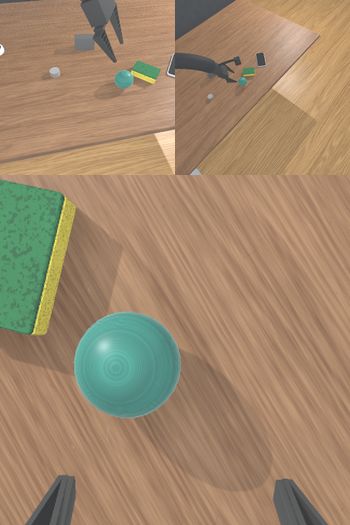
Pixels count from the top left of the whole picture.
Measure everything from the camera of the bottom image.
The gripper should point straight at the sponge at (11, 256). How far must it move in each in-plane direction in centimetres? Digits only. Count right and down as positive.

[-10.0, -2.5]

In which lateral direction, left or right, does the ball at (127, 365) sit relative to the gripper?

left

